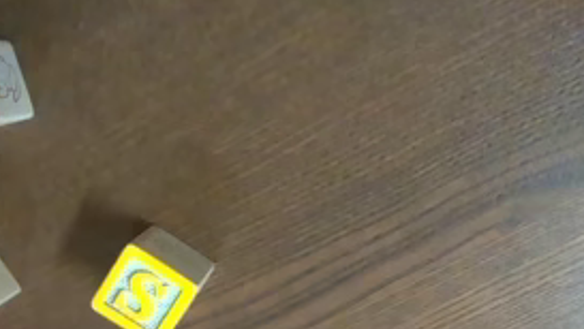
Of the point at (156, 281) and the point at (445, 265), the point at (445, 265) is lower.
